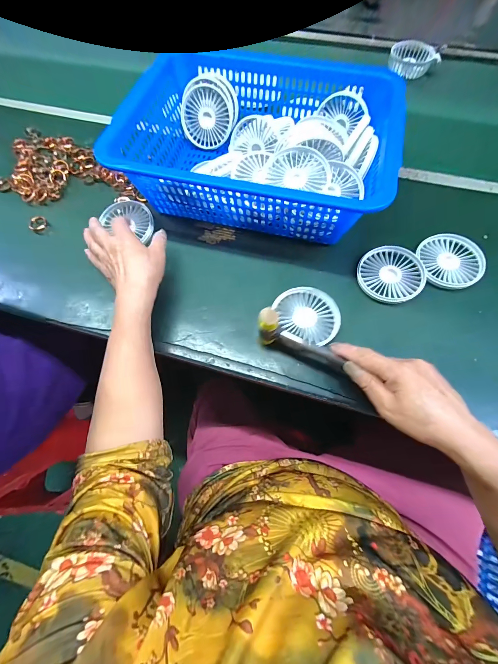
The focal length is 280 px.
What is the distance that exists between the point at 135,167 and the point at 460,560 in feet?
2.349

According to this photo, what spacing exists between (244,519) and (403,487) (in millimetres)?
384

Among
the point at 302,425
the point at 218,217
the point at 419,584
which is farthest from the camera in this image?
the point at 302,425

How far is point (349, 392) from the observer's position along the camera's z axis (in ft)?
1.095

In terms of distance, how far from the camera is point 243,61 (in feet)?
1.434

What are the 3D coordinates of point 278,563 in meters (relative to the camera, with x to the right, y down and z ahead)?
(0.022, 0.175, 0.208)

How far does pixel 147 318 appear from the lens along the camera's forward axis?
0.338 m

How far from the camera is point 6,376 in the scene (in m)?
0.455

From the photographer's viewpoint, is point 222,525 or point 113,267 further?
point 113,267

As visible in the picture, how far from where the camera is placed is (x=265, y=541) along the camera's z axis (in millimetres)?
235

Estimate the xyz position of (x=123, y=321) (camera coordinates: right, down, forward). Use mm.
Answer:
(-146, -12, 320)

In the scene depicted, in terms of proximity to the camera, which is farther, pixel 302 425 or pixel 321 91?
pixel 302 425

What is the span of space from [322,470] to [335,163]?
17.32 inches

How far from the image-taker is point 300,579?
0.210 meters

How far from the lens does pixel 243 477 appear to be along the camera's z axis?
0.440m

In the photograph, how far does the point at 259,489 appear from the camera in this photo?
1.164ft

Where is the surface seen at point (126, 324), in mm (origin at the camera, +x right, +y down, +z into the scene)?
(-141, -9, 318)

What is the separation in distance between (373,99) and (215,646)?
1.999ft

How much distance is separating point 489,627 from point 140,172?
52.8cm

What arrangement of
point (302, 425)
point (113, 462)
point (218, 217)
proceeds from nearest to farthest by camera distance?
point (113, 462) → point (218, 217) → point (302, 425)

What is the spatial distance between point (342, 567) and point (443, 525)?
0.353m

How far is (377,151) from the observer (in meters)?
0.370

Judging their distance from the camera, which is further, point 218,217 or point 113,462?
point 218,217
